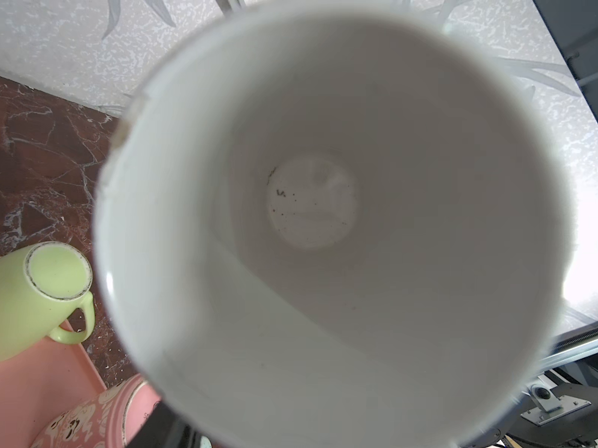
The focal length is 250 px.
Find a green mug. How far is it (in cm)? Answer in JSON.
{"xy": [10, 306], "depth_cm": 21.0}
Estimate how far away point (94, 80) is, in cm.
55.0
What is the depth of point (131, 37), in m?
0.51
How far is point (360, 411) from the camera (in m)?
0.06
